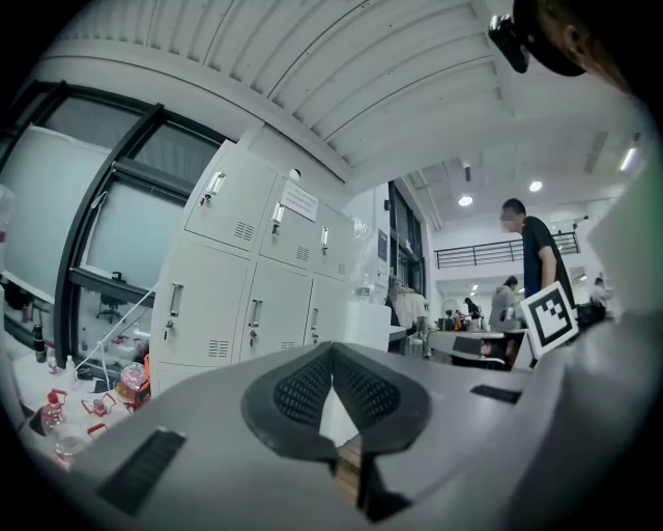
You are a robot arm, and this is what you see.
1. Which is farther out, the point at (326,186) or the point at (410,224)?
The point at (410,224).
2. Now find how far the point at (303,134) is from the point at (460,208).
20.9 feet.
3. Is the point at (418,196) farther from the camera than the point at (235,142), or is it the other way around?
The point at (418,196).
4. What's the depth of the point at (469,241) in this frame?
15.9 feet.
